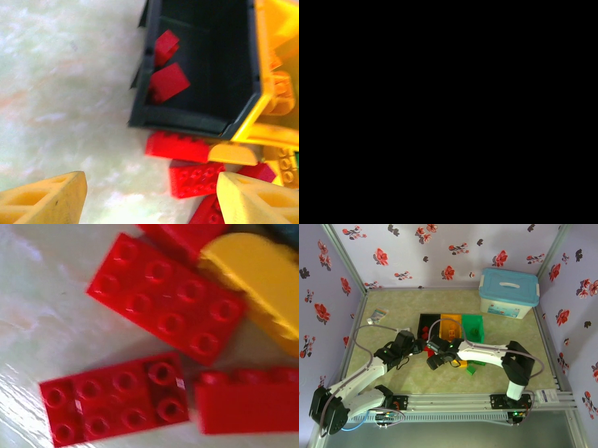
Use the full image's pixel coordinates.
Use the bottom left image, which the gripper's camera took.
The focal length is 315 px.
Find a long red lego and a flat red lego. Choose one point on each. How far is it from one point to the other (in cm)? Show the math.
Long red lego: at (281, 400), depth ≈ 12.1 cm
Flat red lego: at (114, 400), depth ≈ 13.8 cm
Offset in the image plane ≈ 6.6 cm
Depth offset = 13.8 - 12.1 = 1.7 cm
Distance = sqrt(offset in the image plane^2 + depth offset^2) = sqrt(6.6^2 + 1.7^2) = 6.8 cm
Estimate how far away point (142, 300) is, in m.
0.134
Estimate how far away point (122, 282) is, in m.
0.135
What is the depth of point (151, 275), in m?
0.131
